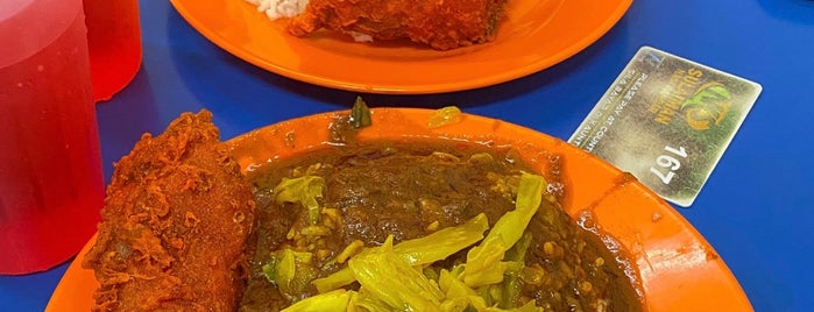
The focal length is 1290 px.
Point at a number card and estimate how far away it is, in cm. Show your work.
Location: (666, 121)
Endpoints: (571, 142), (759, 93)
Size in the image = √((759 − 571)² + (142 − 93)²) = 194 px
Real size ≈ 8.0 cm
Distance = focal length × real size / size in the image = 1290 × 8.0 / 194 = 53.2 cm
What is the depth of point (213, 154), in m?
0.41
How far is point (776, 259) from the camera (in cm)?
47.4
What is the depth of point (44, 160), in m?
0.43
